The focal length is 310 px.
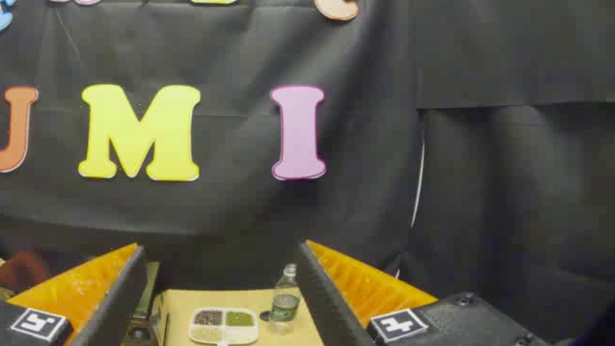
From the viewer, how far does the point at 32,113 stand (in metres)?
0.557

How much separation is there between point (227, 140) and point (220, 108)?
0.335 ft

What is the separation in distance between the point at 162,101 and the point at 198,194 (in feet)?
1.009

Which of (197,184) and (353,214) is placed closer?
(197,184)

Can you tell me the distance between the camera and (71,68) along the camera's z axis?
60.9 cm

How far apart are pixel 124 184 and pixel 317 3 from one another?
33.58 inches

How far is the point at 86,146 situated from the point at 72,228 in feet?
0.917

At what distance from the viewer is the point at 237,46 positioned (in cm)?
77.7

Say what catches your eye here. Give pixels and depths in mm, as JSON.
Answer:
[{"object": "bottle", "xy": [284, 300], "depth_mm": 607}, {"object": "sectioned dish", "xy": [224, 326], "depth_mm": 616}]

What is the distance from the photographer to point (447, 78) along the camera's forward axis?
830 millimetres

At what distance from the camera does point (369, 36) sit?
0.881 metres

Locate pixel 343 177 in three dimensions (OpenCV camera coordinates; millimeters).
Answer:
(110, 18, 923)

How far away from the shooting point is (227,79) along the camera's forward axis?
0.778 metres

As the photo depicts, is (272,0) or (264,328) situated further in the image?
(272,0)

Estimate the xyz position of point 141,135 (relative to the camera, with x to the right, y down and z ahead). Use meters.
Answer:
(-0.437, -0.105, 0.720)

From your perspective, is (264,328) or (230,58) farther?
(230,58)

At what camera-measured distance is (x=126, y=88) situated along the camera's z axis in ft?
2.254

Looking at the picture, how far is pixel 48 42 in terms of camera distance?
1.779 feet
